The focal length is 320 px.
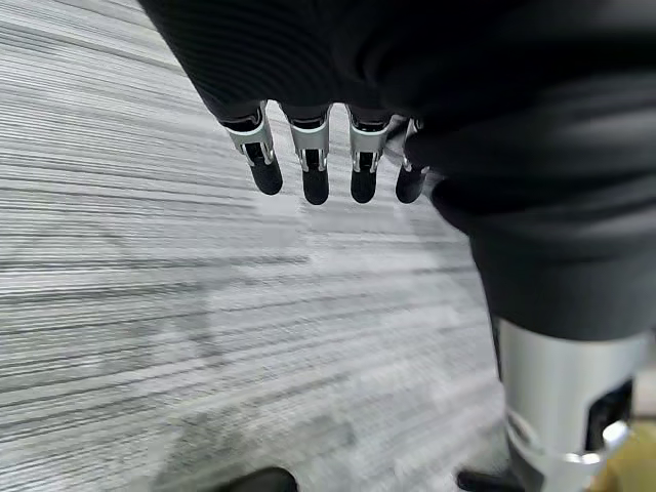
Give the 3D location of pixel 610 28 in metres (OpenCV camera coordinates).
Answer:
(0.033, -0.028, 0.038)

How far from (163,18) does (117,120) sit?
494mm

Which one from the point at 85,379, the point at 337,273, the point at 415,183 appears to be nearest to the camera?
the point at 415,183

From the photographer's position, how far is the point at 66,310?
0.36 meters

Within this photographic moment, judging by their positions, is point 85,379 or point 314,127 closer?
point 314,127

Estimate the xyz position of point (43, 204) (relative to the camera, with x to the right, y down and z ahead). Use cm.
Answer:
(-34.3, -7.1, 37.8)

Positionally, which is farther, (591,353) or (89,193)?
(89,193)

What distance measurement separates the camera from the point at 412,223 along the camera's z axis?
2.393 feet

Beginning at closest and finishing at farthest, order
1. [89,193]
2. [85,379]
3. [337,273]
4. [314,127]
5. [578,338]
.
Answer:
1. [578,338]
2. [314,127]
3. [85,379]
4. [89,193]
5. [337,273]

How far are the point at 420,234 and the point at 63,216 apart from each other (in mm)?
628

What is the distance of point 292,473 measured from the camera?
42.6 cm

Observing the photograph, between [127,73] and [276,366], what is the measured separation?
1.603 feet

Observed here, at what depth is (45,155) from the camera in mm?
394

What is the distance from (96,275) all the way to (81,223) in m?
0.07

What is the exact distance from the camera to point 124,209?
42.1 centimetres

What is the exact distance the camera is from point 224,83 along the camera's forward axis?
8.2 cm

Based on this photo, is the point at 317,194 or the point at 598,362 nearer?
the point at 598,362

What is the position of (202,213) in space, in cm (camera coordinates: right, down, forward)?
(-19.5, -7.5, 47.2)

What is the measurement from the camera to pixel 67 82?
1.422 ft

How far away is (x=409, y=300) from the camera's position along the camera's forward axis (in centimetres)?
64.1

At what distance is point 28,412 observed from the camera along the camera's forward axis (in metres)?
0.32

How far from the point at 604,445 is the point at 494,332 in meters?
0.03

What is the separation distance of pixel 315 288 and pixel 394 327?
0.18 m
